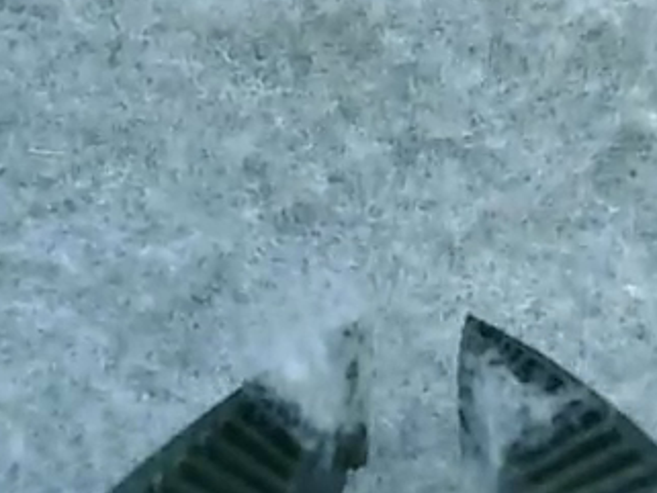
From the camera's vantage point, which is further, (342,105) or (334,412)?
(342,105)

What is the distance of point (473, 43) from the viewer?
0.450ft

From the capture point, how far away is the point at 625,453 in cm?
10.1

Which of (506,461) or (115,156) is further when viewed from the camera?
(115,156)

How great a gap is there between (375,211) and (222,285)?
2.6 centimetres

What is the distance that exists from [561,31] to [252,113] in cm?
4.8

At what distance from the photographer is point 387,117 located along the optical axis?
13.9 cm

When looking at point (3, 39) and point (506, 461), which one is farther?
point (3, 39)

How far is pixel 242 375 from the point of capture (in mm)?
140

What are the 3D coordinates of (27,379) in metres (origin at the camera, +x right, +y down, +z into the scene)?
(-0.045, 0.020, 0.144)

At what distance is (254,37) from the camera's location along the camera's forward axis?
14.2 centimetres

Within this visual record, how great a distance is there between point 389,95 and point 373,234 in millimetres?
21

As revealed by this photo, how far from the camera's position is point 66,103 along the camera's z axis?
0.146 metres

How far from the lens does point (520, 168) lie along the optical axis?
0.136 m

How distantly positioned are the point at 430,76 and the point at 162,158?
0.043 m

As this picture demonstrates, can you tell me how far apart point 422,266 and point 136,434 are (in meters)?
0.050

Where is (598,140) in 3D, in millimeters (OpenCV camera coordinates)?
(40, -16, 134)

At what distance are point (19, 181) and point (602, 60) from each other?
3.57 inches

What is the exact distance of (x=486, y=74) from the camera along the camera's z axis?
5.39 inches

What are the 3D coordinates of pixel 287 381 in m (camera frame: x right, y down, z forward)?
(-0.005, 0.016, 0.113)

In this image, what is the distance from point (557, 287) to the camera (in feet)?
0.439
